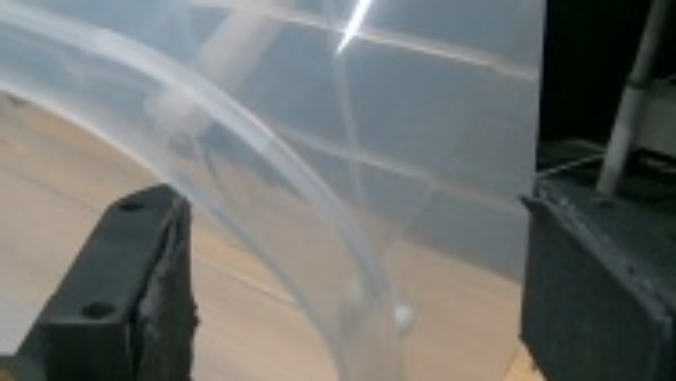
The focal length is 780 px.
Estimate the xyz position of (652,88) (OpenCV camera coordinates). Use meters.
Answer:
(0.648, -0.212, 1.651)

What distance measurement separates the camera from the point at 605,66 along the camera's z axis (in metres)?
2.022

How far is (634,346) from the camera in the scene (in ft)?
0.258

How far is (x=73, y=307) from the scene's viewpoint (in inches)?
2.83

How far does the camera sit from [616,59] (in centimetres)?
200.3

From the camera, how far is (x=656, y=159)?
2088mm

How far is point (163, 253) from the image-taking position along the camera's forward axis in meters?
0.085

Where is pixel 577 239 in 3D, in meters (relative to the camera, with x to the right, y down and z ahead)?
(0.027, 0.006, 0.092)

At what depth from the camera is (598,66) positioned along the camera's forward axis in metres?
2.032

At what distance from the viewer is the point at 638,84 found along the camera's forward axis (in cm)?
160.7

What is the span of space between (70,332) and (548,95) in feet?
7.094

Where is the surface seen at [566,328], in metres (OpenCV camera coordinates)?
(0.027, 0.016, 0.094)

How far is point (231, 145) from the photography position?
0.079 metres

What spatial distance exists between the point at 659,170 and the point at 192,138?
7.150 ft
